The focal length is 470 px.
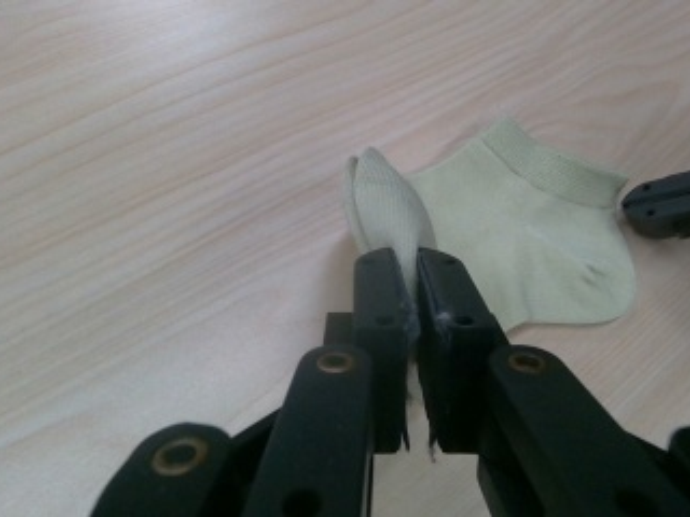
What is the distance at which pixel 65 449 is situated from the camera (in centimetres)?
15.7

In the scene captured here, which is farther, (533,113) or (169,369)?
(533,113)

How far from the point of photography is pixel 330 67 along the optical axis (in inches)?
9.01

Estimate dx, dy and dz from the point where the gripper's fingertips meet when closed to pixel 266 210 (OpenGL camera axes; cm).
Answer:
(-4.6, 2.8, -8.4)

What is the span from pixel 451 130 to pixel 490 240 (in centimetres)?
5.9

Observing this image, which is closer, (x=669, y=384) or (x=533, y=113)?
(x=669, y=384)

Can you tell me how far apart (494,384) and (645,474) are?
2.2cm

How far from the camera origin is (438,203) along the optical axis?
8.16 inches

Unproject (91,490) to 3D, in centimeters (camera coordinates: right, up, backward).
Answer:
(-8.2, -7.6, -15.4)

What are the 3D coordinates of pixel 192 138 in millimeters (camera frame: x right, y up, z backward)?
(-66, 52, -205)

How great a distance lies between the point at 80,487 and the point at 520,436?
0.15m

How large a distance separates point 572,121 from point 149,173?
0.20 metres

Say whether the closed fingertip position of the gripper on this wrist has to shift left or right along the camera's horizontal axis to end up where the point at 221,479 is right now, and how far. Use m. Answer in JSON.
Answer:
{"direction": "left", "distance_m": 0.028}

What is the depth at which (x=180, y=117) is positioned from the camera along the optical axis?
8.20 inches

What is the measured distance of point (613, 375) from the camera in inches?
7.43

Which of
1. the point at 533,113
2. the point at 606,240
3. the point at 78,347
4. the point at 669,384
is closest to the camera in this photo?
the point at 78,347

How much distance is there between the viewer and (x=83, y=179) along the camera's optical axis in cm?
19.2

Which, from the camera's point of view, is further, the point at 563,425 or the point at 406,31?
the point at 406,31

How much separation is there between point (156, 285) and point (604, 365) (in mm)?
183

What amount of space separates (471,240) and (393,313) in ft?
0.42

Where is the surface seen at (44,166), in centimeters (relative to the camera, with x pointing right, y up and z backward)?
(-12.1, 3.7, -19.2)

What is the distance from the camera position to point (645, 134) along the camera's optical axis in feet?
0.79

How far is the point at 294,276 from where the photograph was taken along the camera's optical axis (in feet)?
0.62

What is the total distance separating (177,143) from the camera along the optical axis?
203 mm

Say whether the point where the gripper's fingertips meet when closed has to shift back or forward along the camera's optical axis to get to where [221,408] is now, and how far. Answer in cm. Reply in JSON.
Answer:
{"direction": "forward", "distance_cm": 5.5}

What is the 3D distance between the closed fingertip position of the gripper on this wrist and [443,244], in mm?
92

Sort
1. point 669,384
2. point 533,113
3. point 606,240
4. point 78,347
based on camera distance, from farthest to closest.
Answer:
point 533,113, point 606,240, point 669,384, point 78,347
